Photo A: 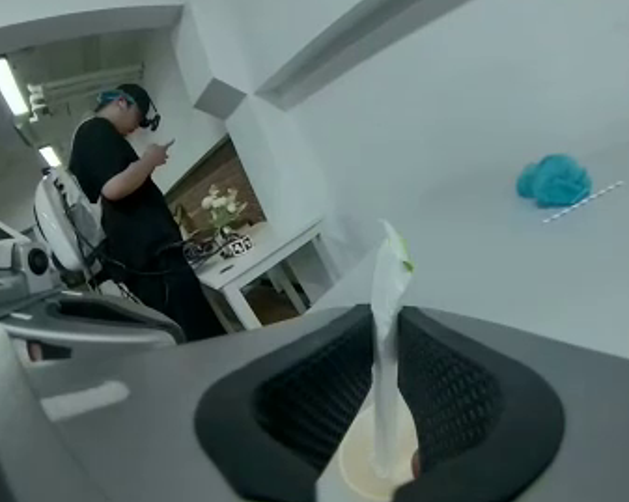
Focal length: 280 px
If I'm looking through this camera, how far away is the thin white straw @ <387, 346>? 0.110 m
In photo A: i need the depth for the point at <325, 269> 1.647 m
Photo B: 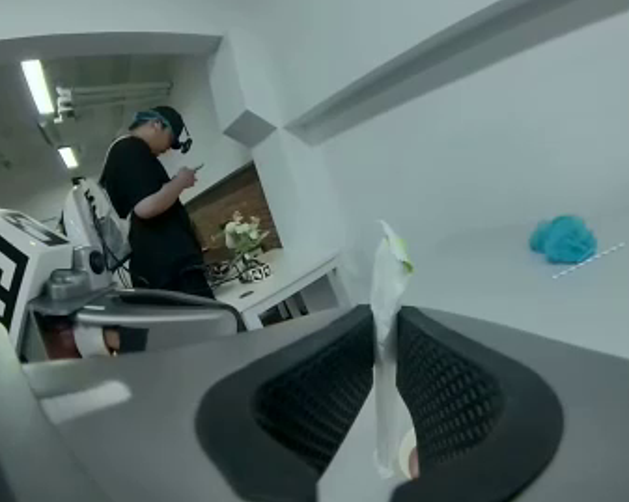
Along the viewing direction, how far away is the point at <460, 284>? 0.659 m
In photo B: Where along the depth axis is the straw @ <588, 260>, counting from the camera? 0.442 m
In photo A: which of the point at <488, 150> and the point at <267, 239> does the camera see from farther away the point at <267, 239>
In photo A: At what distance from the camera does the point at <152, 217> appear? 1.145 m
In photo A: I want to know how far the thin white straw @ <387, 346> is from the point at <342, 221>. 1.497 m
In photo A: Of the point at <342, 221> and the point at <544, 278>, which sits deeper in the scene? the point at <342, 221>
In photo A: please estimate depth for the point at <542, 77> 0.544 m
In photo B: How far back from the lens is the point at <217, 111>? 1.668 m
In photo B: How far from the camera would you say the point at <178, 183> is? 1.246 m
